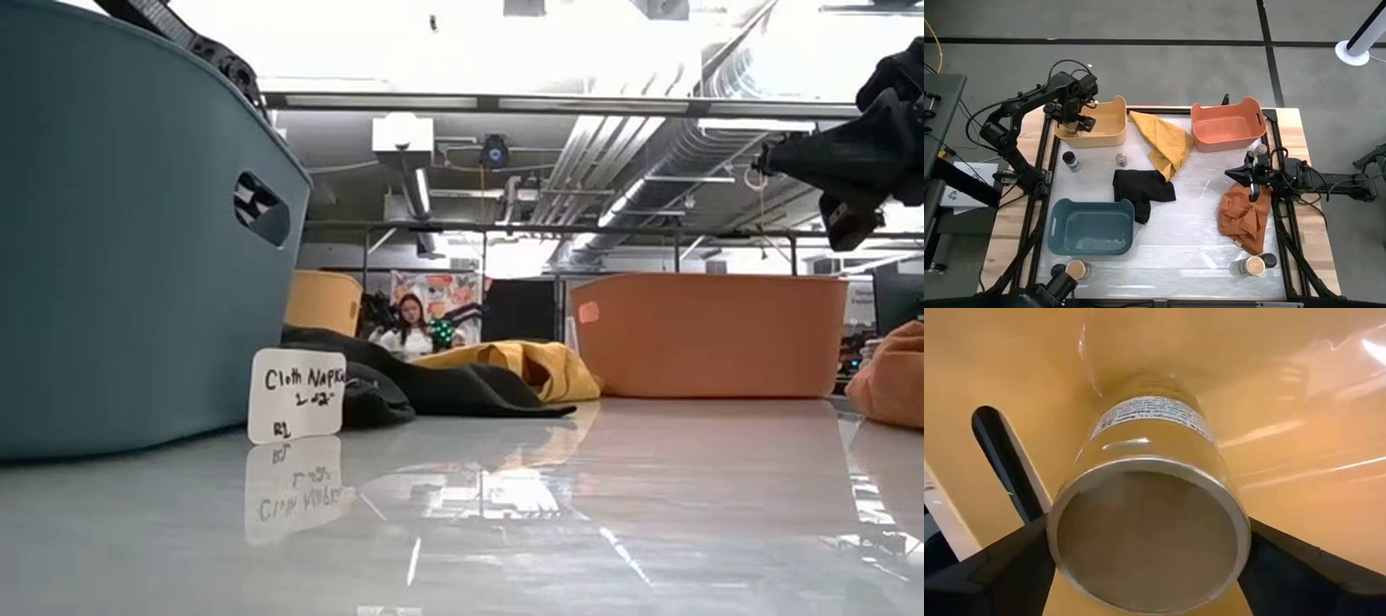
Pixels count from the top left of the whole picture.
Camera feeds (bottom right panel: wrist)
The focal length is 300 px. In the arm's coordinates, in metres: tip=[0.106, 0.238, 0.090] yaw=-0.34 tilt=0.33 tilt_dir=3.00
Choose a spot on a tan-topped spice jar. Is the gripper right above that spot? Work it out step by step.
Tan-topped spice jar: at (1149, 536)
Where the gripper would land: (1145, 527)
Offset right in the image ≈ 0.005 m
Offset up in the image ≈ 0.009 m (as if seen from straight overhead; perspective puts the point's pixel below the landing spot)
Image right, in the arm's axes = (cos(yaw), sin(yaw)) = (cos(-0.34), sin(-0.34)) = (0.943, -0.333)
Image up, in the arm's axes = (-sin(yaw), cos(yaw)) = (0.333, 0.943)
Move = offset right · image right + offset up · image up = 0.005 · (0.943, -0.333) + 0.009 · (0.333, 0.943) = (0.008, 0.007) m
Target = tip + move = (0.106, 0.238) + (0.008, 0.007) = (0.114, 0.245) m
Length of the move = √(0.008² + 0.007²) = 0.011 m
Lined up (within 0.02 m)? 0.011 < 0.02, so yes
